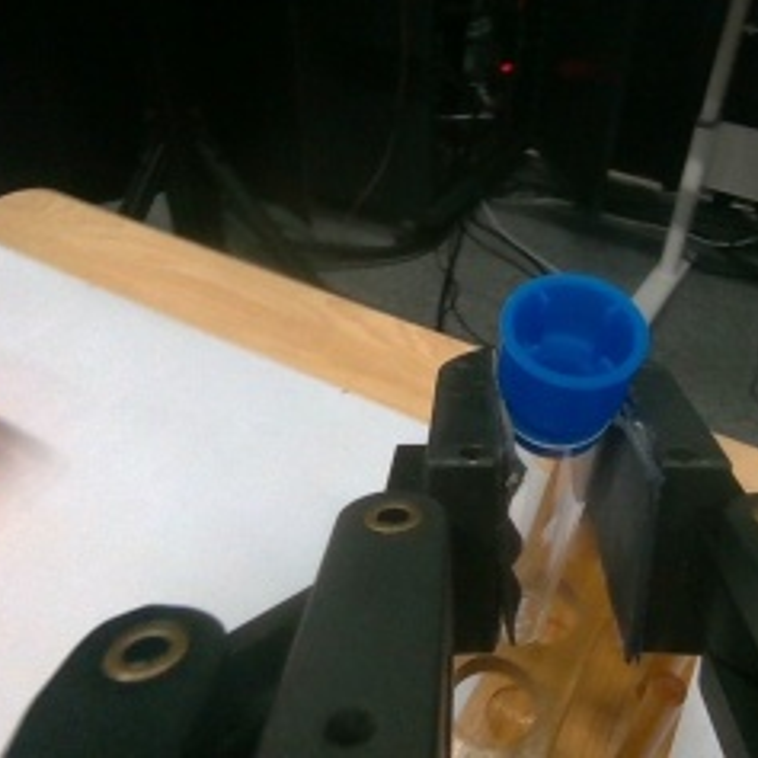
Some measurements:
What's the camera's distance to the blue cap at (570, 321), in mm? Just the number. 79
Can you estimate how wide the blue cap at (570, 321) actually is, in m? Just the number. 0.015
